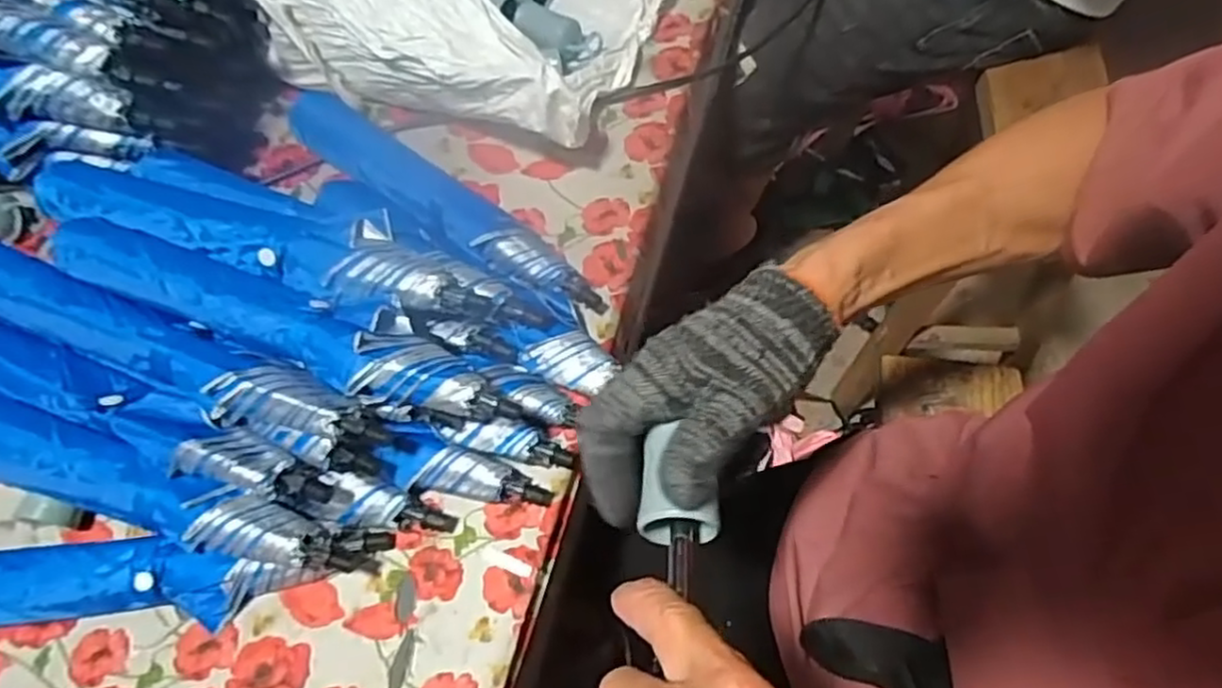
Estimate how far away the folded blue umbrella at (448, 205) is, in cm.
61.5
